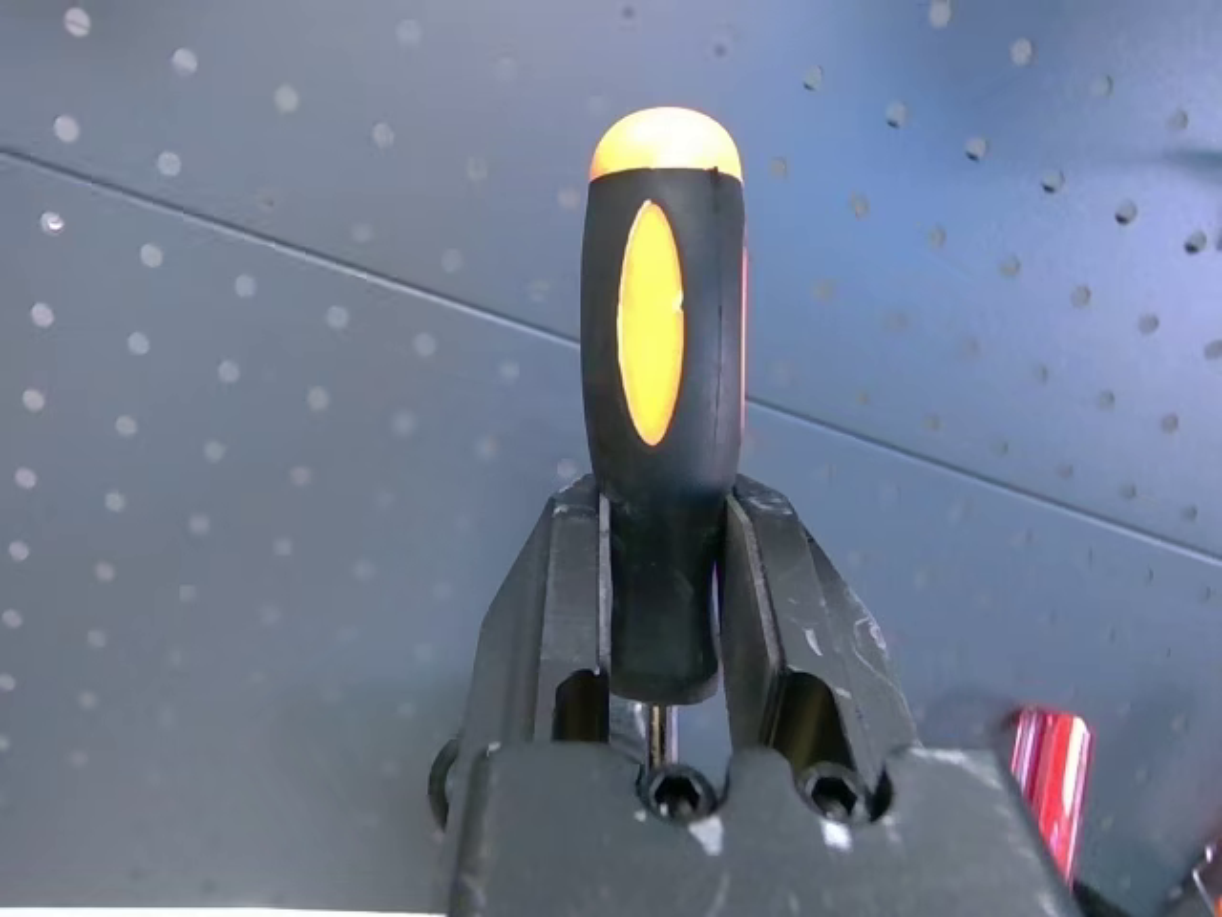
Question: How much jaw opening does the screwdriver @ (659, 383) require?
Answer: The screwdriver @ (659, 383) has a width of 2.3 centimetres.

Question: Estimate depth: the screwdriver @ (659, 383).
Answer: Along the camera's viewing axis, the screwdriver @ (659, 383) is 10.6 centimetres out.

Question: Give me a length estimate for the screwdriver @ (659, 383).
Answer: The longest measurement of the screwdriver @ (659, 383) is around 8.8 centimetres.

